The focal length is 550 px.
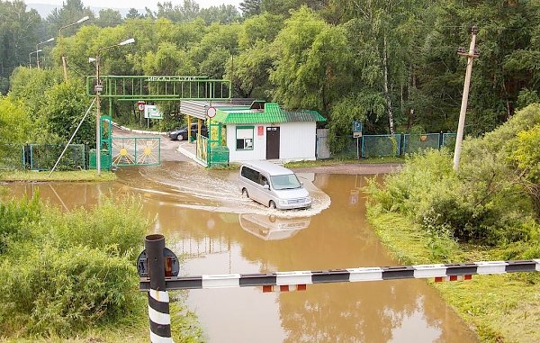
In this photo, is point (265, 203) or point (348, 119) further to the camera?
point (348, 119)

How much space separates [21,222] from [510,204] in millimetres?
12370

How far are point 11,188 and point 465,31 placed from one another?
22855 millimetres

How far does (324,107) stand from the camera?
99.2 ft

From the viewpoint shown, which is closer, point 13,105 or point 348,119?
point 13,105

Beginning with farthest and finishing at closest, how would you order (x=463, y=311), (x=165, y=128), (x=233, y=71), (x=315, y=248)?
(x=165, y=128) > (x=233, y=71) > (x=315, y=248) > (x=463, y=311)

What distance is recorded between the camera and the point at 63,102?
25188 millimetres

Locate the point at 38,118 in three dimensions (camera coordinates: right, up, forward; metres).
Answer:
(-11.25, 2.58, 26.61)

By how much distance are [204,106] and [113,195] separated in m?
10.0

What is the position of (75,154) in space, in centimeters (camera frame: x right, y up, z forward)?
(-892, 78, 2509)

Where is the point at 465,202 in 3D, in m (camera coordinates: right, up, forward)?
(5.33, -0.83, 14.94)

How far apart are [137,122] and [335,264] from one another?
122ft

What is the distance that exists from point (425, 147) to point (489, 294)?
68.4 ft

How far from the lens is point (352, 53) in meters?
28.7

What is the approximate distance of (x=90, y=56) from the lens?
5112 centimetres

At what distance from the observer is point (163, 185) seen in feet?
75.7

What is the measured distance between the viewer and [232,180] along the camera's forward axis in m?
24.2

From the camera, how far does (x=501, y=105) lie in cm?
2973

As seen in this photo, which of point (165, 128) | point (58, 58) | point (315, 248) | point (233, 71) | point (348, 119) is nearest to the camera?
point (315, 248)

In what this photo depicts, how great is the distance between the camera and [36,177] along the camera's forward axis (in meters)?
23.2

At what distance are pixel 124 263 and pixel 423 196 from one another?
970 centimetres

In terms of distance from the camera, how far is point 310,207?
19938 mm

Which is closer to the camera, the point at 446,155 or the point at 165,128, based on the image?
the point at 446,155
